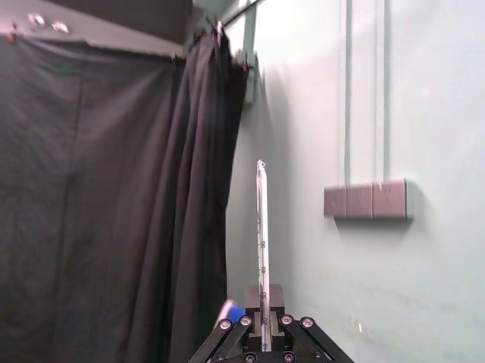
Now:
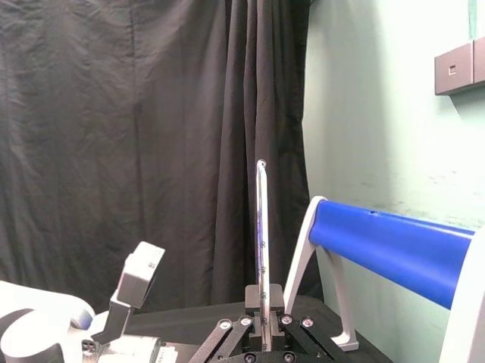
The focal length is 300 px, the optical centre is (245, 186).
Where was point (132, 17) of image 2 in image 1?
[81, 94]
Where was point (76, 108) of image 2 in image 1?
[2, 169]
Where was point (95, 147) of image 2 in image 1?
[16, 212]
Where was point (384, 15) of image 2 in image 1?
[294, 142]
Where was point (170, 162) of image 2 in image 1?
[96, 234]
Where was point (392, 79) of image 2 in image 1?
[297, 192]
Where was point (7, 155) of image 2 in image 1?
out of view
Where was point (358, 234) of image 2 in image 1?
hidden
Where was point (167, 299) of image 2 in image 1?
out of view
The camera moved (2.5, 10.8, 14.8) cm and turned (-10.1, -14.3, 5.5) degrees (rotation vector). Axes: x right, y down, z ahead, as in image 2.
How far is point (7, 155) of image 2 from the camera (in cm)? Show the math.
Same point in image 1: out of view, so can't triangulate
Depth by eye ≈ 123.9 cm
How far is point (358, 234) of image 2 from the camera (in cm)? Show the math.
Same point in image 1: hidden, so can't triangulate
Depth by eye ≈ 37.8 cm
